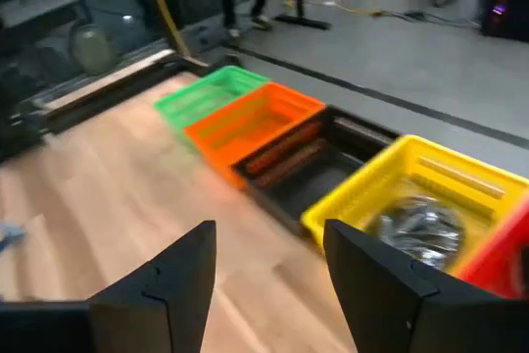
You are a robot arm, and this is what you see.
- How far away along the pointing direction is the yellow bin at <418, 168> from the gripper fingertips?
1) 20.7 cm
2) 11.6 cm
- 1) 20.7 cm
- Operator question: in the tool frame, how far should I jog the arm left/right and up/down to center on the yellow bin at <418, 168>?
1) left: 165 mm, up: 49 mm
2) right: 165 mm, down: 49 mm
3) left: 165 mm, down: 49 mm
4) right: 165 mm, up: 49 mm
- 2) right: 165 mm, down: 49 mm
